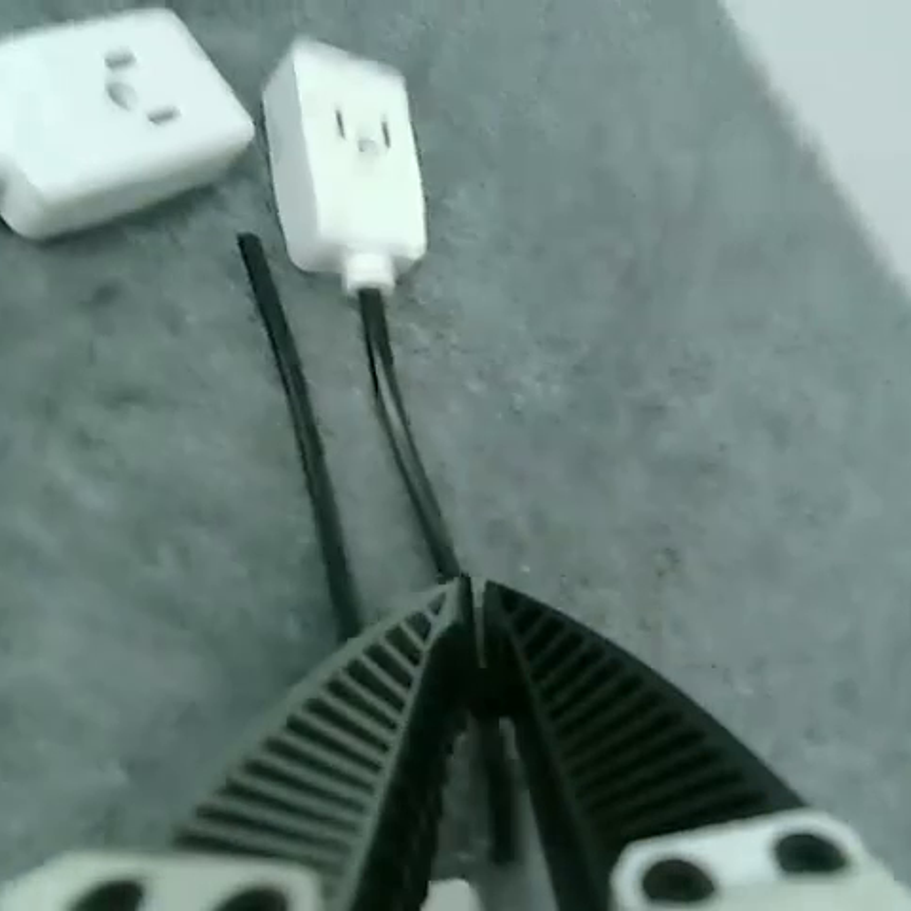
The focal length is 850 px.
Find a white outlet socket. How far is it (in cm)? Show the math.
Pixel: (342, 160)
Endpoints: (272, 173), (417, 155)
Span in the image = √((417 − 272)² + (173 − 155)²) = 146 px
Real span ≈ 3.2 cm
Depth = focal length × real span / span in the image = 850 × 3.2 / 146 = 18.6 cm
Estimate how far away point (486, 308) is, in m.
0.227
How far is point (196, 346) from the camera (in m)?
0.169
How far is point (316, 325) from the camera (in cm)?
18.9
